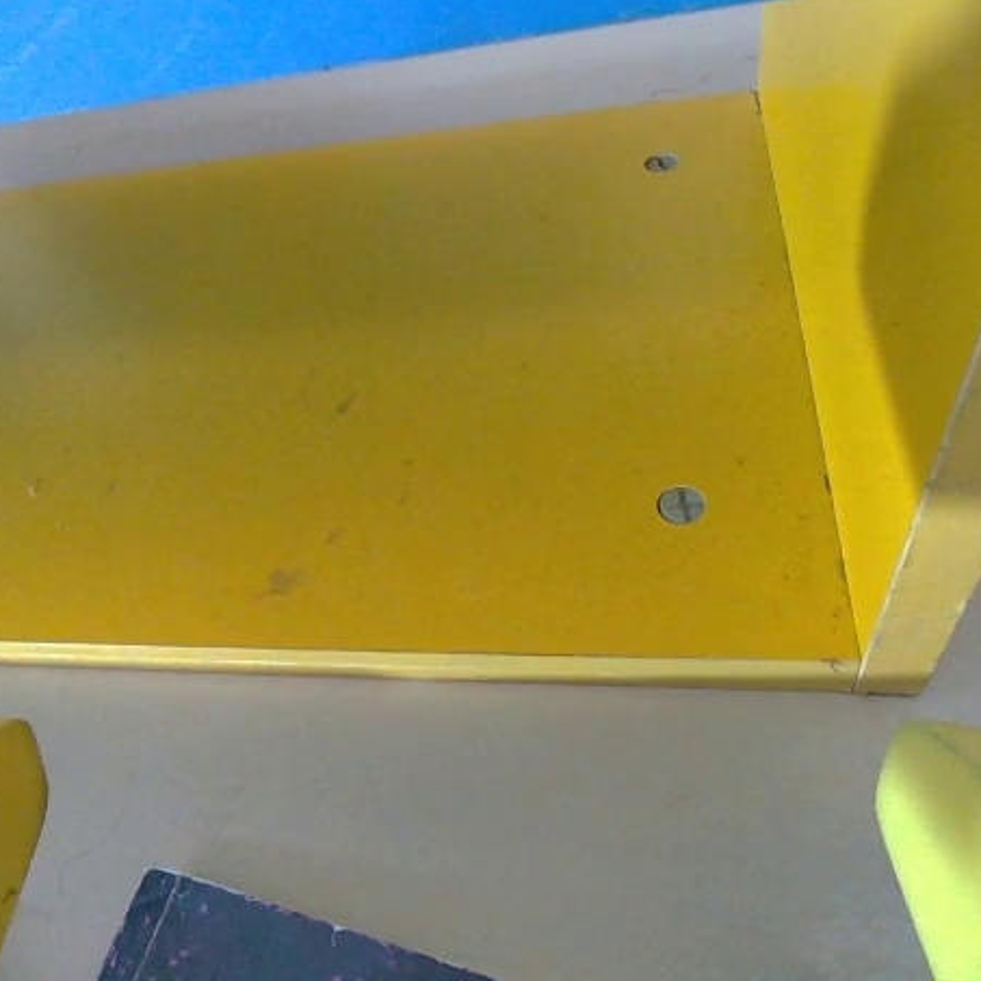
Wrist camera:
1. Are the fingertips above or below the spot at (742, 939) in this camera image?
Above.
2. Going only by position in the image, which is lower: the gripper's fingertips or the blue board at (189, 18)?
The gripper's fingertips.
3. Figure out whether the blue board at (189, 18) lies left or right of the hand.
Left.
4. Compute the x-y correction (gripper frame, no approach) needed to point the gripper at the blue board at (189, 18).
Left: 24 mm and up: 74 mm.
